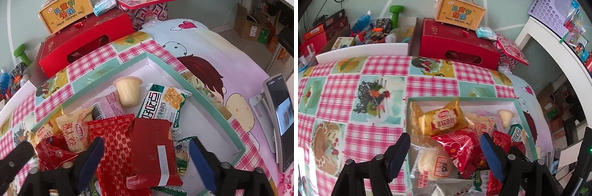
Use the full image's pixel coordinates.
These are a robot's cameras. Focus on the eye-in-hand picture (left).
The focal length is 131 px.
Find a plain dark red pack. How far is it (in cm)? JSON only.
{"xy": [154, 150], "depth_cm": 12.1}
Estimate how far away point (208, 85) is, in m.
0.203
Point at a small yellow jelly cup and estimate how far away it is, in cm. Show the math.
Pixel: (128, 91)
Endpoints: (125, 76), (136, 104)
Apparent span = √((136 - 125)² + (104 - 76)²) = 30 px
Real span ≈ 4.6 cm
Depth = focal length · real span / apparent span = 131 · 4.6 / 30 = 20.1 cm
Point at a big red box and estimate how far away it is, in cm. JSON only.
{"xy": [85, 46], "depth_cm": 35.6}
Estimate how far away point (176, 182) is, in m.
0.115
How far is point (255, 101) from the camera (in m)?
0.174
